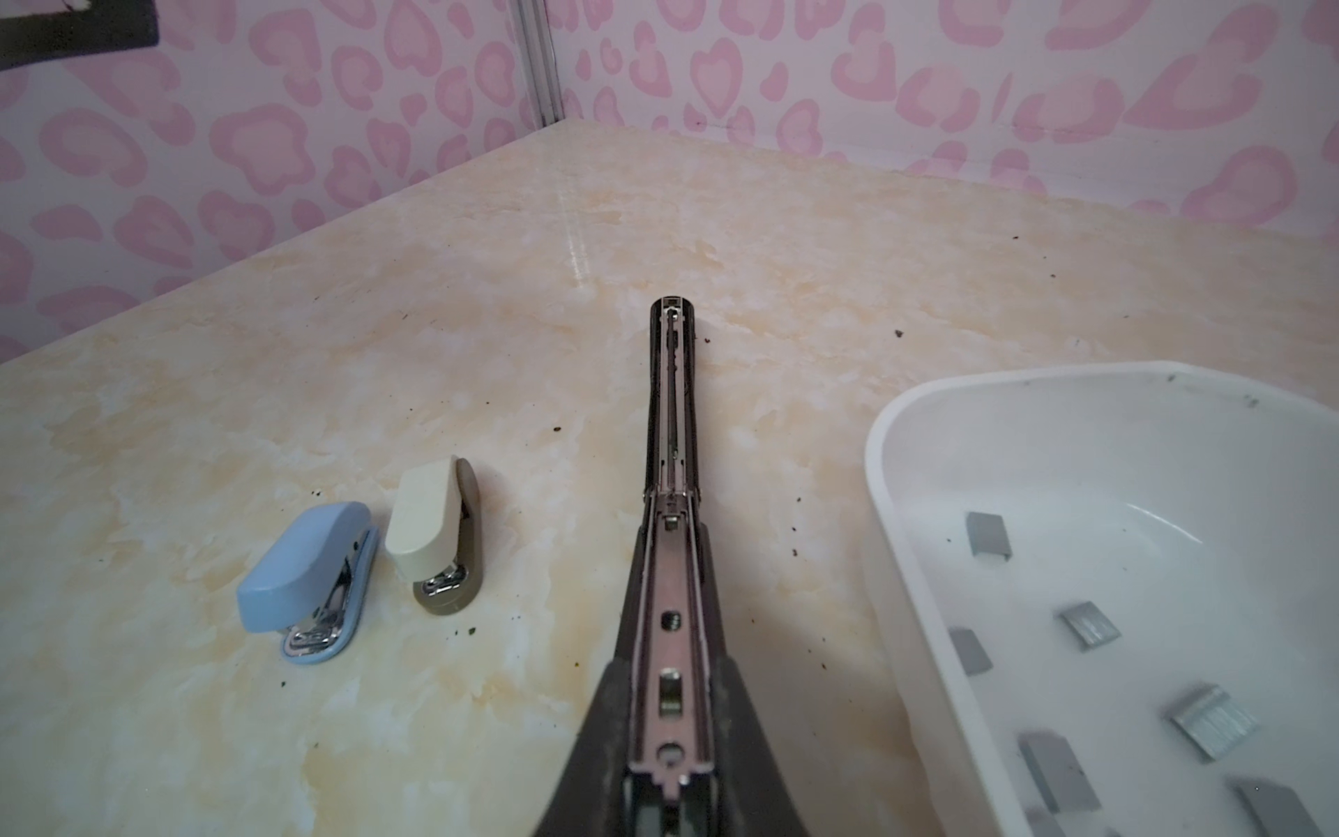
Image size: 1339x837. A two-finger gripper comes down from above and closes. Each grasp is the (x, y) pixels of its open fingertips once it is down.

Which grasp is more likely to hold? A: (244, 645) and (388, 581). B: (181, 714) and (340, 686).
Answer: A

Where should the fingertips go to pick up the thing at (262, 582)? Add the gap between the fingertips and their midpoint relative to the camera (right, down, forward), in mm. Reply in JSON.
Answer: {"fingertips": [[276, 684], [387, 495]], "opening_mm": 81, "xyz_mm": [-142, 65, 205]}

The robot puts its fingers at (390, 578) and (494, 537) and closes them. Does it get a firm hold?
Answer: Yes

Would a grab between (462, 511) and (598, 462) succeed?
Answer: No

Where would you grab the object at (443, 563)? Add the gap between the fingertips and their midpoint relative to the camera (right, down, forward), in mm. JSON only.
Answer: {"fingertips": [[370, 558], [522, 512]], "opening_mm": 68, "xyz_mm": [-99, 49, 214]}

